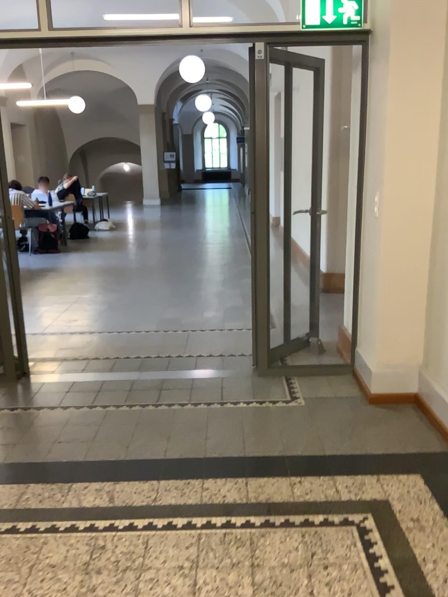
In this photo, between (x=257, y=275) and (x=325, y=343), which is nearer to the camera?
(x=257, y=275)

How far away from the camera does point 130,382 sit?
3905mm

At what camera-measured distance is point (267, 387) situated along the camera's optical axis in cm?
376

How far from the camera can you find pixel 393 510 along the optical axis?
2418 millimetres

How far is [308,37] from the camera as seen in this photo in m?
3.48

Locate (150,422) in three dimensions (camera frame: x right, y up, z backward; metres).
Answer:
(-0.42, -0.70, -3.29)

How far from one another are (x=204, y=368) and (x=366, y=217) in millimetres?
1497

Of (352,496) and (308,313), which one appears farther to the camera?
(308,313)

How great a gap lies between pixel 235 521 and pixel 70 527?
2.18 ft

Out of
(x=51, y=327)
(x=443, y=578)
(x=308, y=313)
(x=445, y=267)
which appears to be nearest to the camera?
(x=443, y=578)

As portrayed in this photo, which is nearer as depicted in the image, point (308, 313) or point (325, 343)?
point (308, 313)

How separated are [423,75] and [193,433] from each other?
7.42ft

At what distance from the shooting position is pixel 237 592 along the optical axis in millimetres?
1984

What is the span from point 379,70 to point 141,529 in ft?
8.62

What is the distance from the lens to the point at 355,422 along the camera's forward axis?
321 cm

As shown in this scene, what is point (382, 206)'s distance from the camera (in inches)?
130

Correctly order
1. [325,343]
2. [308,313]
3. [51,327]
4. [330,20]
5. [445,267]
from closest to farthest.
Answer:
[445,267] < [330,20] < [308,313] < [325,343] < [51,327]

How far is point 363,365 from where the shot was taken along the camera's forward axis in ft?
12.2

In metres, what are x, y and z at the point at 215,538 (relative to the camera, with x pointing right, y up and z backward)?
(-0.03, -0.94, -2.28)

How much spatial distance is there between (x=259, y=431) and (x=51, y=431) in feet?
3.75

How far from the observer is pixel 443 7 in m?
3.00

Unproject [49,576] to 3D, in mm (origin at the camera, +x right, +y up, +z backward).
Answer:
(-626, -994, -2087)

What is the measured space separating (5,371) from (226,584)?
105 inches
